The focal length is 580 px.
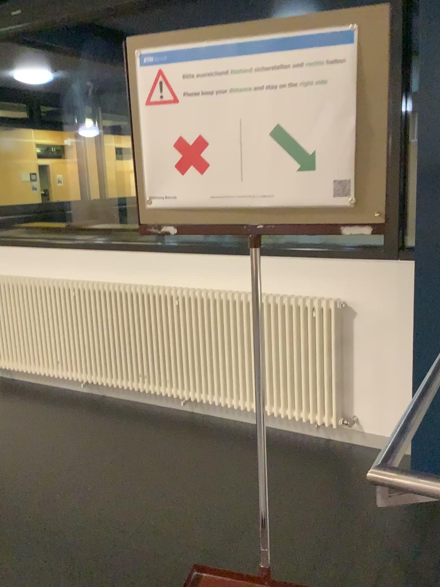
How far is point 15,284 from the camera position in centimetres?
436

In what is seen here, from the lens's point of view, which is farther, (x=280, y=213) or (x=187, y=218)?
(x=187, y=218)

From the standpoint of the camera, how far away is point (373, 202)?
1026 millimetres

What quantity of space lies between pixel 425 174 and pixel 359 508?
61.1 inches

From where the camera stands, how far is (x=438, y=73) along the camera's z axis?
8.43ft

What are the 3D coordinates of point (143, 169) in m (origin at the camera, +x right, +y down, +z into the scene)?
(-0.15, -0.25, 1.16)

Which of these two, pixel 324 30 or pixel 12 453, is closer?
pixel 324 30

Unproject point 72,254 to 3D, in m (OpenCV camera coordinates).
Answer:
(-1.05, -0.28, 4.17)

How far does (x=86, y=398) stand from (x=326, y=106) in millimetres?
3503

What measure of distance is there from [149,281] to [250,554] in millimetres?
1891

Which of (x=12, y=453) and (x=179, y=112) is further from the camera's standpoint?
(x=12, y=453)

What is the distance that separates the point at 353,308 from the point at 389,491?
7.03 feet

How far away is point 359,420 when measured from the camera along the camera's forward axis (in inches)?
131

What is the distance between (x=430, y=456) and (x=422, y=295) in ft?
2.75

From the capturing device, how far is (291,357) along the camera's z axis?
3.38 m

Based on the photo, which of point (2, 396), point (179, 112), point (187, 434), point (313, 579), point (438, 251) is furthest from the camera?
point (2, 396)

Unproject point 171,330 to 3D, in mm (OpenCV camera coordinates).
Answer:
(-315, 240, 3761)

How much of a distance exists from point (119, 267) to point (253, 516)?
6.43ft

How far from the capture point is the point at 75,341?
13.8 feet

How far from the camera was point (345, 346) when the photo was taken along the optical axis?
328 centimetres

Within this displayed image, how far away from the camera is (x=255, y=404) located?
11.0 feet

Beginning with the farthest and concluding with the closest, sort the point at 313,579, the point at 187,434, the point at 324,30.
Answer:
1. the point at 187,434
2. the point at 313,579
3. the point at 324,30

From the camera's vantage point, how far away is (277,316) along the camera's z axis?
3.35 metres
